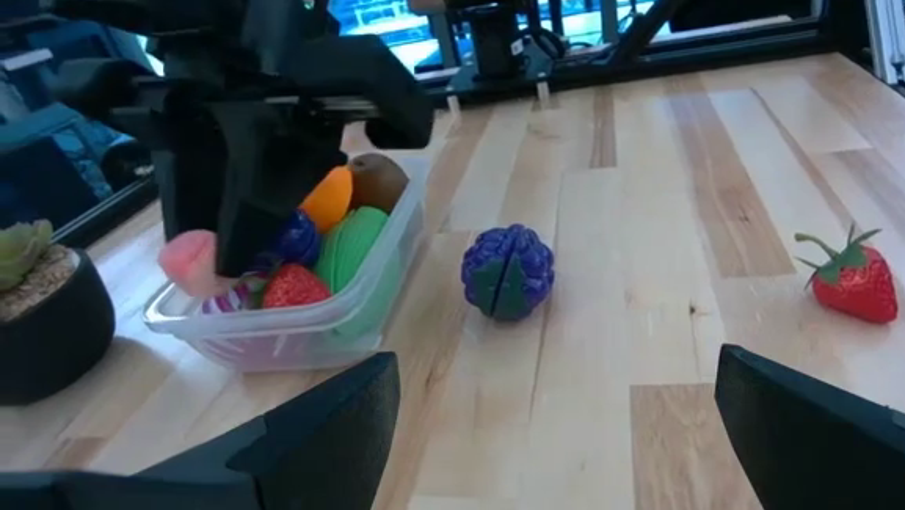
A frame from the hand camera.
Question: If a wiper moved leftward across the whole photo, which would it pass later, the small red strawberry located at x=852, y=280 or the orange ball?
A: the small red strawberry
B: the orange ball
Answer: B

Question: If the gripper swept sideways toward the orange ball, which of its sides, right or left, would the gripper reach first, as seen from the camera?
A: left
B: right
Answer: B

